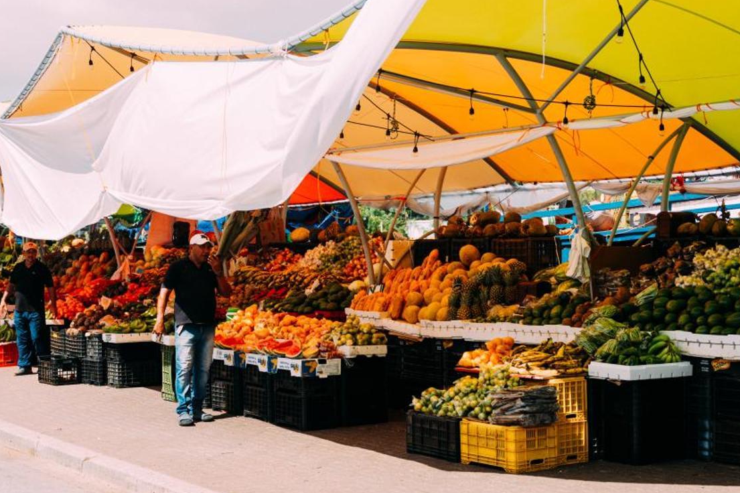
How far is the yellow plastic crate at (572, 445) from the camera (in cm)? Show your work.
Edges: (571, 419), (571, 465)
Real span ≈ 40.3 cm
Span in the image = 465 - 419 = 46 px
Focal length ≈ 1090 px
Distance = focal length * real span / span in the image = 1090 * 40.3 / 46 = 954.9 cm
